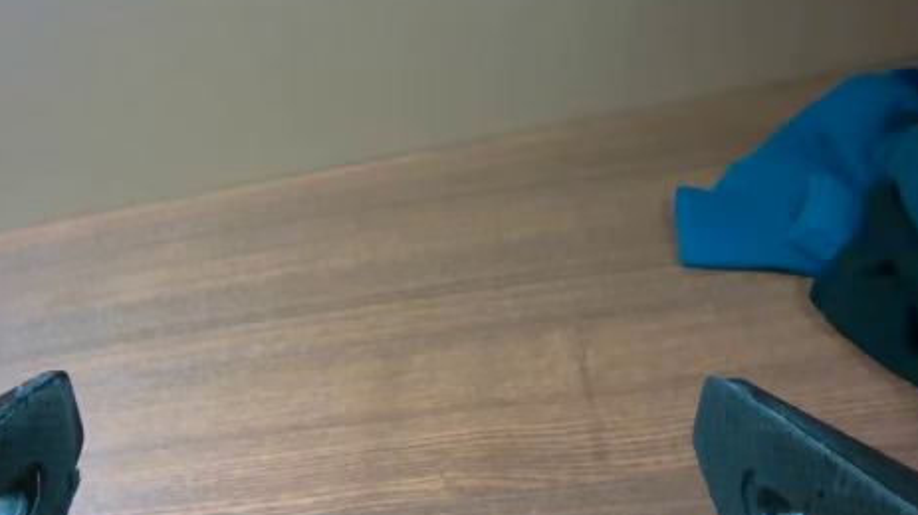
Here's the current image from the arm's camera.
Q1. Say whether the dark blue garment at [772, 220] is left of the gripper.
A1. No.

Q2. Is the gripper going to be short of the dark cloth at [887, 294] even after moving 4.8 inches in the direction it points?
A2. Yes.

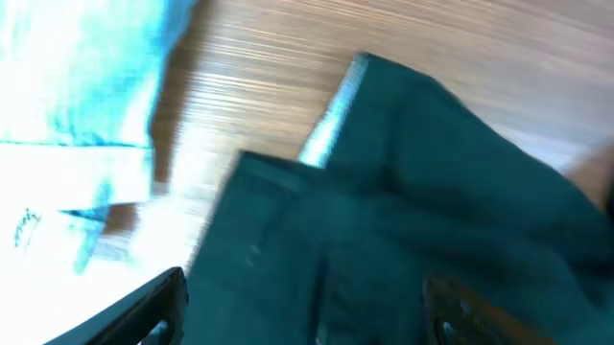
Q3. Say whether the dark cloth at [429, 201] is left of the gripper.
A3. No.

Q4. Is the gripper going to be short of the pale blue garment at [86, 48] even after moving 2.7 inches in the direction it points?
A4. Yes.

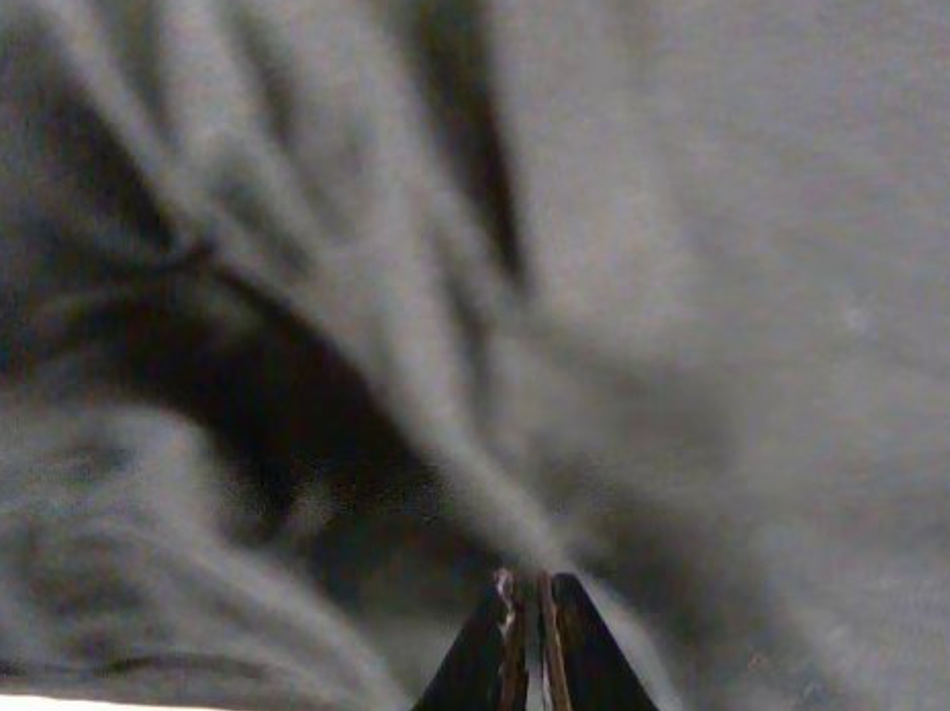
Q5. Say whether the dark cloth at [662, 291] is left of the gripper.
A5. No.

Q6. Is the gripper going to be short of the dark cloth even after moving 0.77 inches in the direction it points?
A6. Yes.

